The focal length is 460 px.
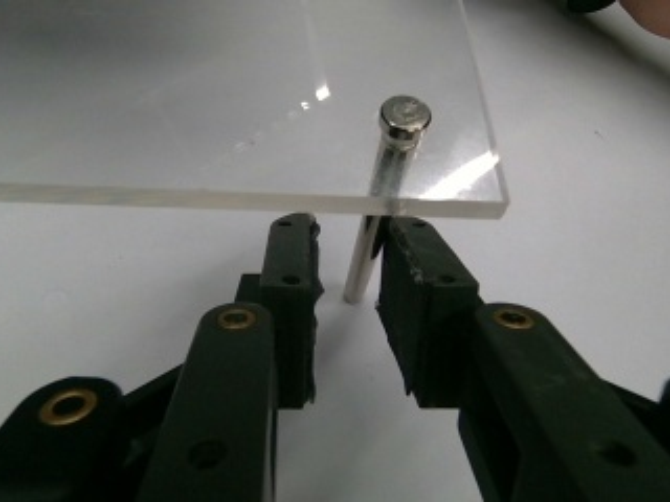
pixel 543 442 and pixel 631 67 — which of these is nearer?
pixel 543 442

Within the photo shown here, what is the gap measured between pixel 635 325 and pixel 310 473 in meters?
0.118

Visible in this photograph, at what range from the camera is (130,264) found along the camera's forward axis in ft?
0.391

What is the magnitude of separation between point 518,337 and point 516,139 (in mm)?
141

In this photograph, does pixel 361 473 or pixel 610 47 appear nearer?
pixel 361 473

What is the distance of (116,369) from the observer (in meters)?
0.105

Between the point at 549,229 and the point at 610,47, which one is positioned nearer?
the point at 549,229

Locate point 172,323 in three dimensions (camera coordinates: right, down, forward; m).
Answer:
(-0.041, 0.018, 0.114)

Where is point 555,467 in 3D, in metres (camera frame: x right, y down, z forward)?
(0.023, 0.023, 0.049)

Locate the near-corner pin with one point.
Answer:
[390, 170]

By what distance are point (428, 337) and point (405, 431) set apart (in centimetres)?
5.1

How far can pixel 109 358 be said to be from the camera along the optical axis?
10.6 cm

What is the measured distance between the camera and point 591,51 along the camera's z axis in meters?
0.240

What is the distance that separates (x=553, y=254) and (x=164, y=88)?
14.5 centimetres

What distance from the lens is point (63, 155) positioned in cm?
13.0

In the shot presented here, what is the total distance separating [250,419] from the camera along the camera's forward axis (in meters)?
0.052

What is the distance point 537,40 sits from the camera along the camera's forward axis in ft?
0.762

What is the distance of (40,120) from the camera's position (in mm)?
135
